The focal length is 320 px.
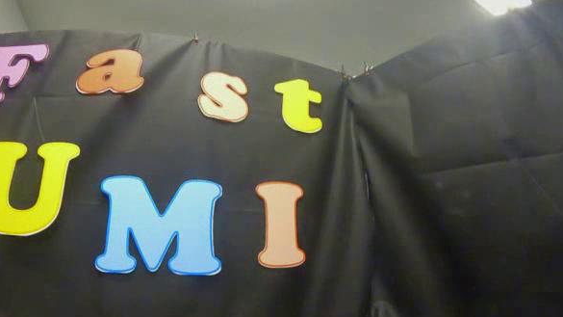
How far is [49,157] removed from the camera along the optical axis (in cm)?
75.9

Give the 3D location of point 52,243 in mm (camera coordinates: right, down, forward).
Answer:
(-652, 241, 671)

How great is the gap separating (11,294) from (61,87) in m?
0.828

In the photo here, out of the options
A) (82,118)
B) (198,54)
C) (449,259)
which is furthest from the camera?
(198,54)

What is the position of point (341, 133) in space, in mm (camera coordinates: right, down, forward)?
(246, -124, 1260)

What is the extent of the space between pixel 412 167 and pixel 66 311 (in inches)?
48.44

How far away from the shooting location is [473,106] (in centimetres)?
90.4

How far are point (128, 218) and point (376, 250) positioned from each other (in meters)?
0.838

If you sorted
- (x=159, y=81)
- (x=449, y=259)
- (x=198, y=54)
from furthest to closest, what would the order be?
(x=198, y=54), (x=159, y=81), (x=449, y=259)

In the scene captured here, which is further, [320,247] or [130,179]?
[320,247]

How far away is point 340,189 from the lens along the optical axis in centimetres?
110.5

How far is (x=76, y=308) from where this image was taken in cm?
62.0

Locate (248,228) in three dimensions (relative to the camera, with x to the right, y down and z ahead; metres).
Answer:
(-0.100, 0.247, 0.931)

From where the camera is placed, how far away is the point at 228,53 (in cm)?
124.5

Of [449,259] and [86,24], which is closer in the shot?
[449,259]

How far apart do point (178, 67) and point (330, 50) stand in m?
1.041

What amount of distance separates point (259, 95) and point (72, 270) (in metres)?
0.951

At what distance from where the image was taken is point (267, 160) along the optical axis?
3.501 ft

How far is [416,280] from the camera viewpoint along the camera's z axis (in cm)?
83.2

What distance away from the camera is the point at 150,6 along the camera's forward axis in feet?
4.343

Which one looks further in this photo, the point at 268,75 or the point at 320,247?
the point at 268,75

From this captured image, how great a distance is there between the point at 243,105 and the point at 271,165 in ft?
0.930

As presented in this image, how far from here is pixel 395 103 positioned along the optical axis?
4.016 ft
